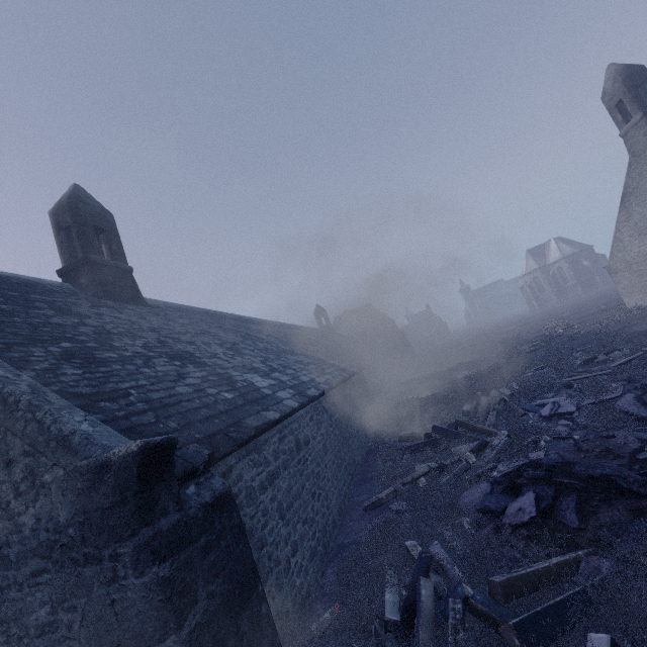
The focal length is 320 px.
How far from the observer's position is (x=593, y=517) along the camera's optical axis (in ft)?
13.1

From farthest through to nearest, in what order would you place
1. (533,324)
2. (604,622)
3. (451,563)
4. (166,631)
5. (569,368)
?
(533,324) > (569,368) > (451,563) > (604,622) > (166,631)

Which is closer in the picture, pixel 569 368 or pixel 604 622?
pixel 604 622

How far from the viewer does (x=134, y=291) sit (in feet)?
39.5

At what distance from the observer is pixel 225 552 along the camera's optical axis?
3361 millimetres

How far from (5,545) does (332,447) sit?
673 cm

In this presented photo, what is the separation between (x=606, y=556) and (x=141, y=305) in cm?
1347

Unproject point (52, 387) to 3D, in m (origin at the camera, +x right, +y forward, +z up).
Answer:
(-3.49, 4.16, -0.82)

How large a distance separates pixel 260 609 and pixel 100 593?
5.38 feet

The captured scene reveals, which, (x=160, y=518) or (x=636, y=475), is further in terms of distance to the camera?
(x=636, y=475)

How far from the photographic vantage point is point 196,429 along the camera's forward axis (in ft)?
14.9

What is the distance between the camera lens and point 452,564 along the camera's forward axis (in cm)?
423

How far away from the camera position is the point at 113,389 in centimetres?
473

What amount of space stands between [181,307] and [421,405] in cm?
1268

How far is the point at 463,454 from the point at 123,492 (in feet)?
22.9

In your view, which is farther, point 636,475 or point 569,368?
point 569,368

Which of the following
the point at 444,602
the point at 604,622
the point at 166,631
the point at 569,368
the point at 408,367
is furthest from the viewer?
the point at 408,367

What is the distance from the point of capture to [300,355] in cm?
1449

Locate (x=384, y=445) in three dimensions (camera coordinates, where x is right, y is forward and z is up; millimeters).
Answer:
(2233, 11812, -4448)

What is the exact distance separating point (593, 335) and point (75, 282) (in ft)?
75.5

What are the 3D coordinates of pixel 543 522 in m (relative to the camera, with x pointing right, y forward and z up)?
(2.94, 4.33, -2.66)

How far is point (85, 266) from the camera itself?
35.3ft

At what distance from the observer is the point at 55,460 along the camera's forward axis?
3.00 metres
